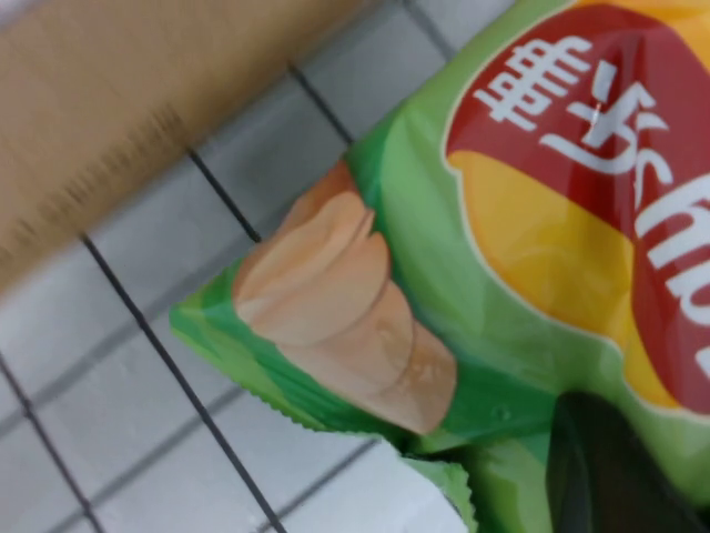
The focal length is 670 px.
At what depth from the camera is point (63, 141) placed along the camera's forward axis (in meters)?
0.197

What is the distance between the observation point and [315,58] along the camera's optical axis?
26.1 cm

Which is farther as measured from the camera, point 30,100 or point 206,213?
point 206,213

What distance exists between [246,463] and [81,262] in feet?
0.319

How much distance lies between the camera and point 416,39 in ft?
0.852

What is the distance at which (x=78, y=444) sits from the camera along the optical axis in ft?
0.766

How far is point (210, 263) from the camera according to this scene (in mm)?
245

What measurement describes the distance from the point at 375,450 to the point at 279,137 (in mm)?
121

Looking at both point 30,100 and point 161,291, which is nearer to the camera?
point 30,100

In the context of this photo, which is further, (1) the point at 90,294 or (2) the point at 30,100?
(1) the point at 90,294

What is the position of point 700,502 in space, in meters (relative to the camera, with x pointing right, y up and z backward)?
(0.041, -0.027, -0.080)

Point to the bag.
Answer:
[521,255]

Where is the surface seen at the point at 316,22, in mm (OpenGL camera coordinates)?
(-12, 90, -241)

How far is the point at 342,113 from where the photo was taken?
0.256 m

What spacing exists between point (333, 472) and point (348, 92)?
0.459 ft

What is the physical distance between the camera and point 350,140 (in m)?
0.253

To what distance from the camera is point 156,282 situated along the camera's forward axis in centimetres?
24.6

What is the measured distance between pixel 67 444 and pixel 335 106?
0.156m
